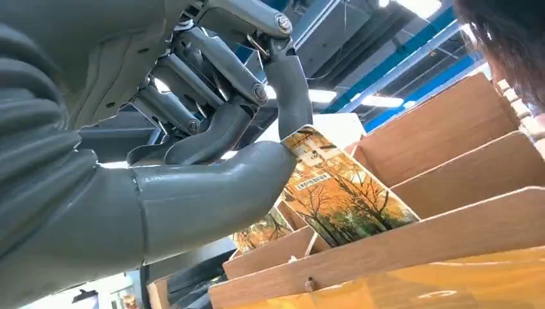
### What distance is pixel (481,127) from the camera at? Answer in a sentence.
Measured from the camera, pixel (481,127) is 16.4 cm away.

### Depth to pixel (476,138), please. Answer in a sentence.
The distance from the camera to pixel (476,138) is 16.6 cm.

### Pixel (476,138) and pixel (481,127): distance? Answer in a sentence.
The direct distance between pixel (476,138) and pixel (481,127) works out to 0.7 cm.

